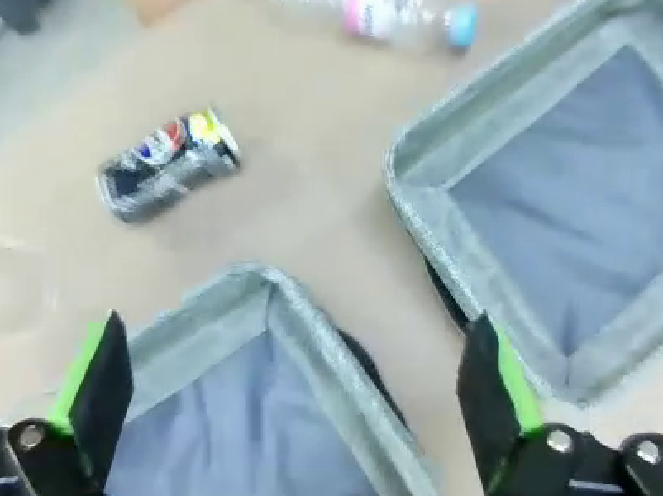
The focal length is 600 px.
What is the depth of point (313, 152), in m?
0.50
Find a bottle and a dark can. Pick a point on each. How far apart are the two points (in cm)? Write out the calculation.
Bottle: at (371, 4), depth: about 52.8 cm
Dark can: at (190, 151), depth: about 48.8 cm
Offset in the image plane: about 21.3 cm
Depth offset = 52.8 - 48.8 = 4.0 cm
Total distance = sqrt(offset in the image plane^2 + depth offset^2) = sqrt(21.3^2 + 4.0^2) = 21.7 cm
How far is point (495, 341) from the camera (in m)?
0.13
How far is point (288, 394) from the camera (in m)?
0.44
